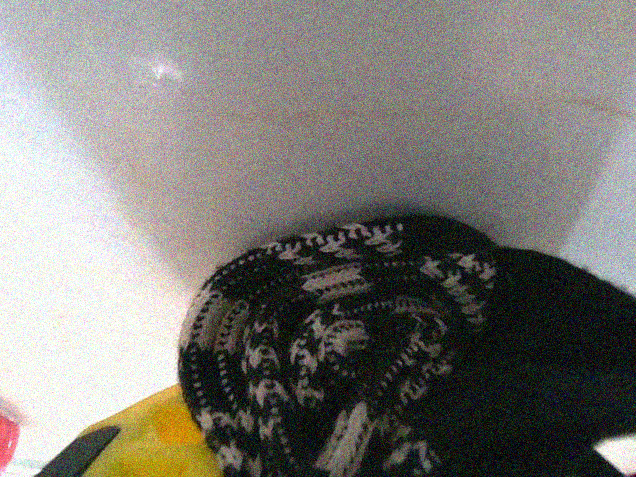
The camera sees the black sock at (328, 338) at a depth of 2.6 inches.
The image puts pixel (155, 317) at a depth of 3.6 inches.
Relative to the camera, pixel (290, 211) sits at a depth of 2.6 inches.
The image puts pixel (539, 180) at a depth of 2.4 inches.
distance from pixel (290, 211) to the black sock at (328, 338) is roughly 0.9 inches
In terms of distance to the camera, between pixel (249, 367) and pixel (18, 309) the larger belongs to pixel (18, 309).
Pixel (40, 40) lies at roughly 1.8 inches from the camera.
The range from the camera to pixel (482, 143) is 2.2 inches.
